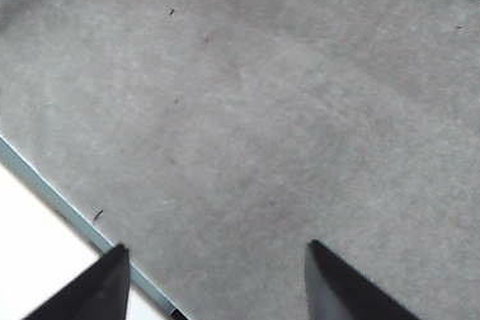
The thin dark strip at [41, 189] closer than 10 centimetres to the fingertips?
No.
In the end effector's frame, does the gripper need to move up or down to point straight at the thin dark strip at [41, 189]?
Down.
